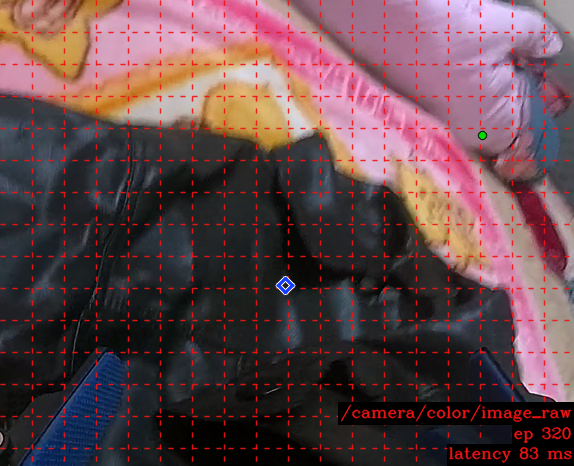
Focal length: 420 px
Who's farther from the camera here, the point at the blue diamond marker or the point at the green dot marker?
the point at the green dot marker
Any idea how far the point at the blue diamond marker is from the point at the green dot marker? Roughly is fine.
89 cm
